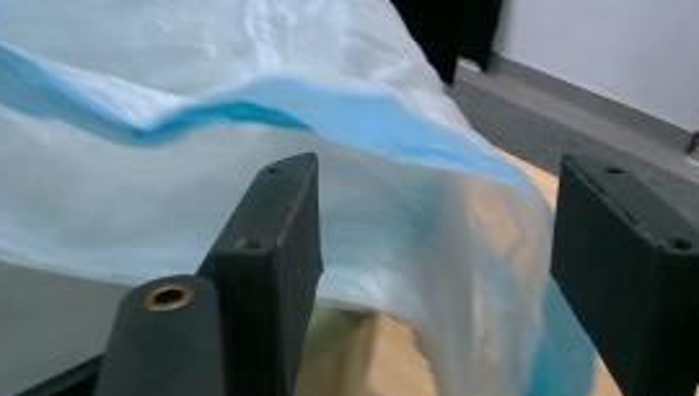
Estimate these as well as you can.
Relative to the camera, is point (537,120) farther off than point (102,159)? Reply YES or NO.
YES

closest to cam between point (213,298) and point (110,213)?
Point (213,298) is nearer the lens.

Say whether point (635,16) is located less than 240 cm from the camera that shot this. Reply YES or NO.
YES

